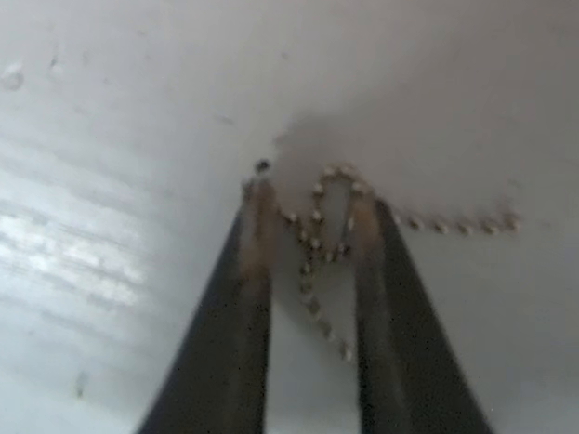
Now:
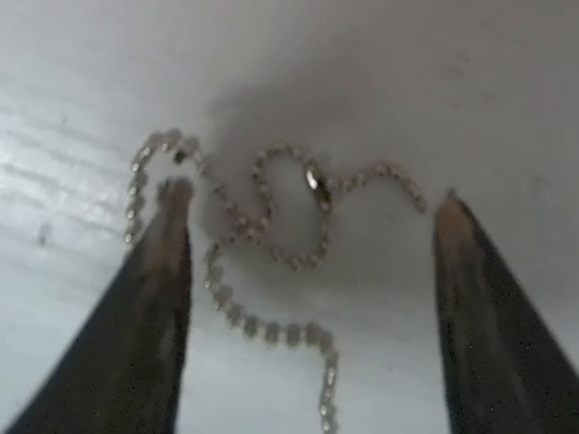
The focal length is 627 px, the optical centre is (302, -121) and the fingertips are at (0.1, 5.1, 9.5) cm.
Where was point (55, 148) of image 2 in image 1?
[91, 290]
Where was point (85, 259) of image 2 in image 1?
[121, 413]
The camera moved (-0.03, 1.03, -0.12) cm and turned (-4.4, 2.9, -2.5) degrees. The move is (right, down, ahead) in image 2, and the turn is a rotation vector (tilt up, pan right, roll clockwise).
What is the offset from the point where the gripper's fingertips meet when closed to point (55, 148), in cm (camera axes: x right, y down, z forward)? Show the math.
Match in image 1: (91, 290)
Lens distortion: small, but non-square pixels can throw off triangulation
Depth by eye ≈ 10.2 cm
Right of the camera ≈ -4.0 cm
Down from the camera ≈ 4.1 cm
From the fingertips = (right, down, depth) - fingertips = (-4.0, 4.1, 10.2) - (0.1, 5.1, 9.5) = (-4.1, -1.0, 0.7) cm
Between the fingers? maybe
